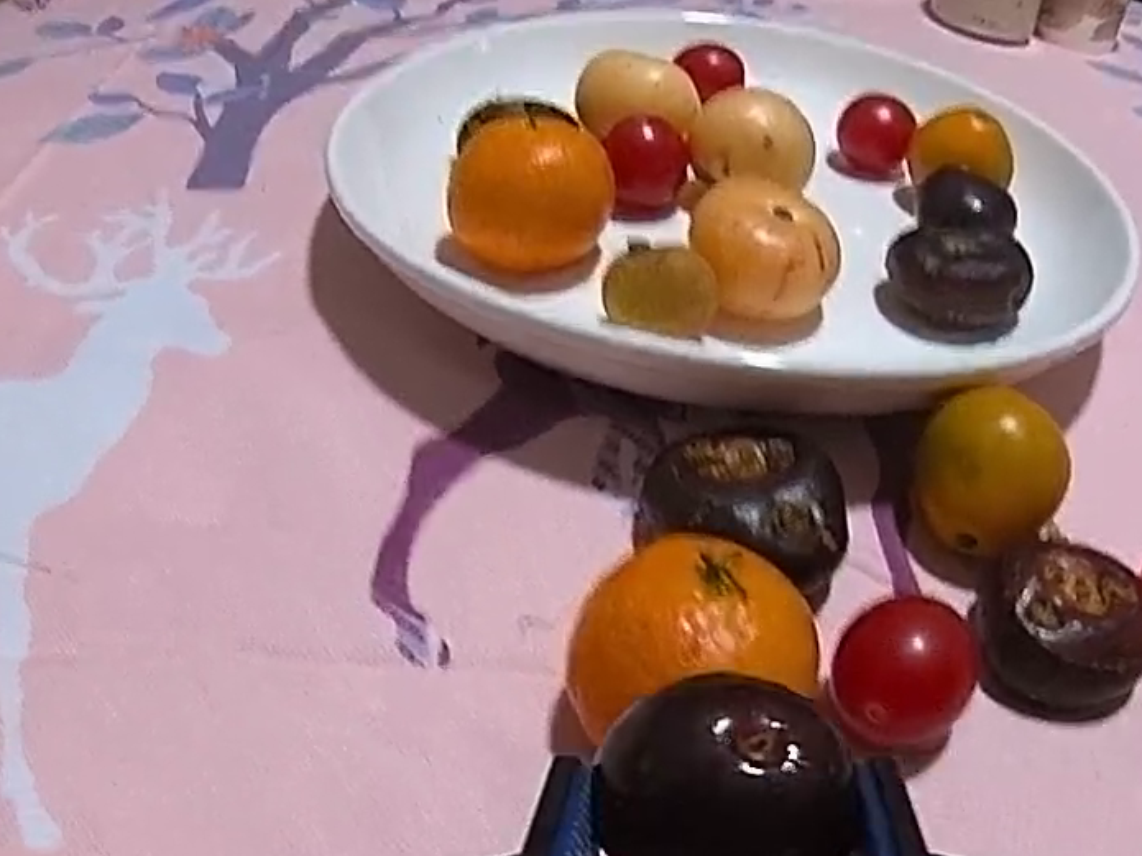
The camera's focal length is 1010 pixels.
<question>To bring the tangerine over to the dark plum, does the robot need to move it down or up in the image?</question>
<answer>down</answer>
<question>To get to the tangerine in this view, which way must the yellow-orange fruit seen at <991, 470> slide, left or right?</question>
<answer>left</answer>
<question>To end up at the yellow-orange fruit seen at <991, 470>, should the dark plum be nudged left or right?</question>
<answer>right</answer>
